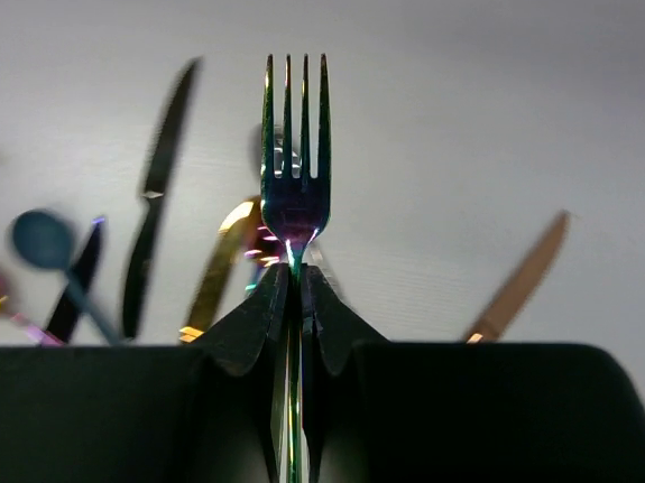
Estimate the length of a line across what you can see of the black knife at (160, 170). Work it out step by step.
Real size ≈ 19.7 cm
Edge pixels: (123, 331), (183, 70)
Size in pixels = √((183 − 123)² + (331 − 70)²) = 268 px
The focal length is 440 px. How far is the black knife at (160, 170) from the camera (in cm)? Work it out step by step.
Distance = focal length × real size ÷ size in pixels = 440 × 19.7 ÷ 268 = 32.3 cm
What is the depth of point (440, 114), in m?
0.339
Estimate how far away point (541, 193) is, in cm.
33.0
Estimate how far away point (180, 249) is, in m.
0.317
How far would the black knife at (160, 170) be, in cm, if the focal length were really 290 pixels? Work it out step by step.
Distance = focal length × real size ÷ size in pixels = 290 × 19.7 ÷ 268 = 21.3 cm
